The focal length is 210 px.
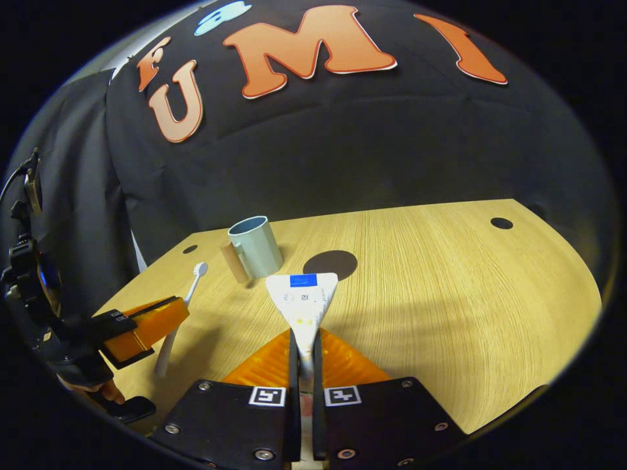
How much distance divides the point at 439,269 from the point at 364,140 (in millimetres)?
330

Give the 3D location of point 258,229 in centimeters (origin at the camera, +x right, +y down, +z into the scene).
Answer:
(-8.7, -1.0, 32.5)

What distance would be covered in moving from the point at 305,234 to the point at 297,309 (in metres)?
0.362

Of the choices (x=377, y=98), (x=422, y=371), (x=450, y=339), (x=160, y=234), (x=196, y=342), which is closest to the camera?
(x=422, y=371)

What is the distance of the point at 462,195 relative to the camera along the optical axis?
417 millimetres

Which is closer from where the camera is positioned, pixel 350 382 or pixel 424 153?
pixel 350 382

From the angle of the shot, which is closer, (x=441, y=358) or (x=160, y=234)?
(x=441, y=358)

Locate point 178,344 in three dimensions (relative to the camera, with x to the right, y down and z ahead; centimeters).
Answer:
(-20.5, 19.0, 22.8)

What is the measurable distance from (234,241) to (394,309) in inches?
10.44

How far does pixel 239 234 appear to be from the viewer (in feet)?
1.043

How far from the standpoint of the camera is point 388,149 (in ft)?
1.314

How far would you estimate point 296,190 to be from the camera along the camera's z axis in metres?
0.537

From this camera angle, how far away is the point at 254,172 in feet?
1.735

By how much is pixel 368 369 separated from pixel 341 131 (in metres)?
0.464

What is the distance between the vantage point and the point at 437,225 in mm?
371

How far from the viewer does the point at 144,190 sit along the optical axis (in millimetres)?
624

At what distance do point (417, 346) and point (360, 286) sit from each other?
0.130 metres

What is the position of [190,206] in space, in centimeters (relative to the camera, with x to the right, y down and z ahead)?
(-45.8, -12.5, 67.7)

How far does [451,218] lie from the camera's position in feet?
1.241

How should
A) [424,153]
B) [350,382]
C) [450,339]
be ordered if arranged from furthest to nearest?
[424,153], [450,339], [350,382]

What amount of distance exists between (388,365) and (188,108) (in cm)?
78.7

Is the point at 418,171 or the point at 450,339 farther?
the point at 418,171

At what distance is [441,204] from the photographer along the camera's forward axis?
0.447m
